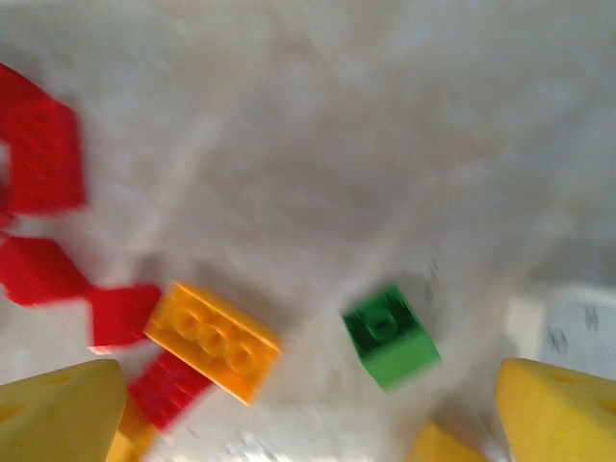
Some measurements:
Input: The small green lego at pixel (392, 336) to the spot at pixel (474, 121), how far?
Output: 4.6 inches
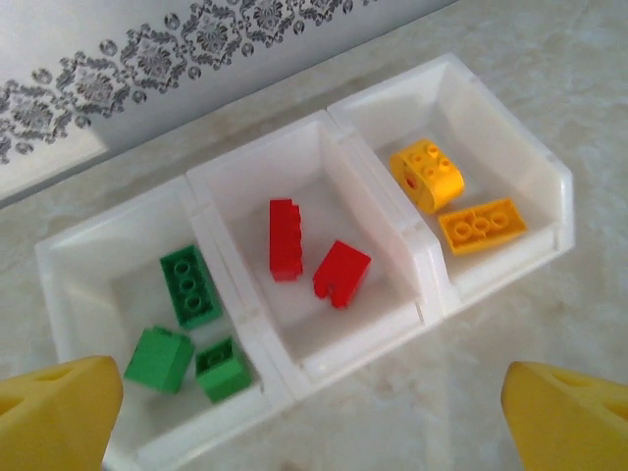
Input: The spot at pixel (185, 439) to the white three-compartment tray at pixel (432, 266), how far?
Output: 7.8 inches
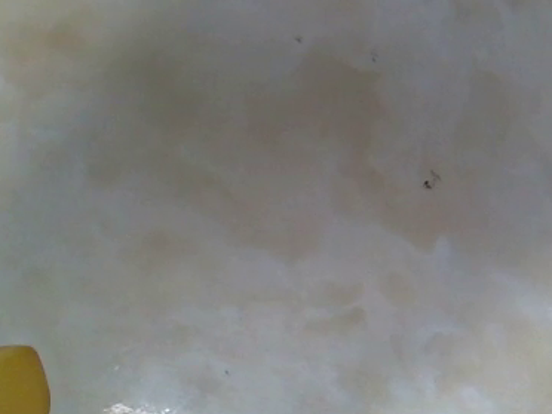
Input: The spot at pixel (24, 100) to the spot at pixel (43, 165), how far?
Output: 0.7 inches
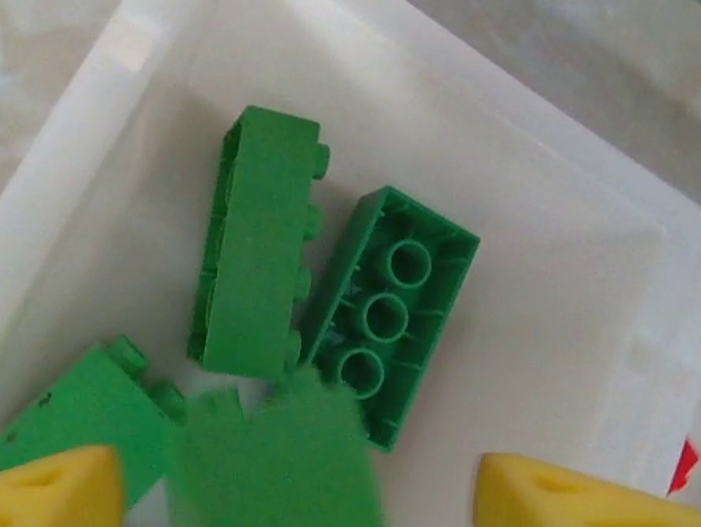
Input: The spot at pixel (395, 329) to the spot at pixel (649, 178), how far?
Output: 2.7 inches
